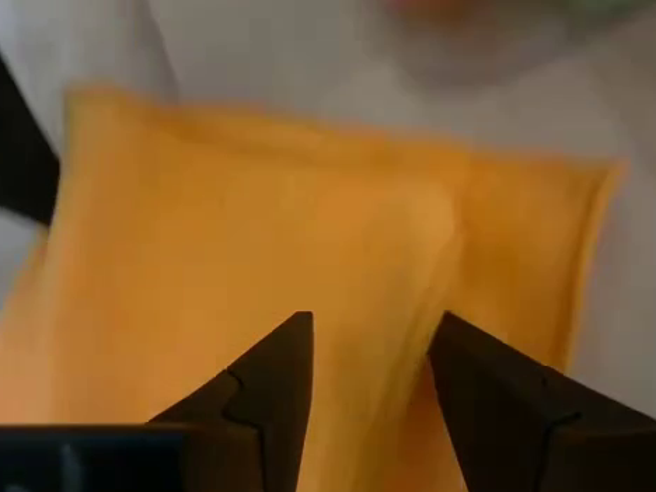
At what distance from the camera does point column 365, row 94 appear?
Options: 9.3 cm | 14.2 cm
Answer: 14.2 cm
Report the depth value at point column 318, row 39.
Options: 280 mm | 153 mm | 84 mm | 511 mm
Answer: 153 mm
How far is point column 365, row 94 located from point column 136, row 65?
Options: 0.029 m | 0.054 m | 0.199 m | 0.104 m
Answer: 0.104 m
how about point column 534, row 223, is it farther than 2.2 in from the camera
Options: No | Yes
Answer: Yes
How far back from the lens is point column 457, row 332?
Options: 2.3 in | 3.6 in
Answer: 3.6 in
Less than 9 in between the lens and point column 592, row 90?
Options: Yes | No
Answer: Yes
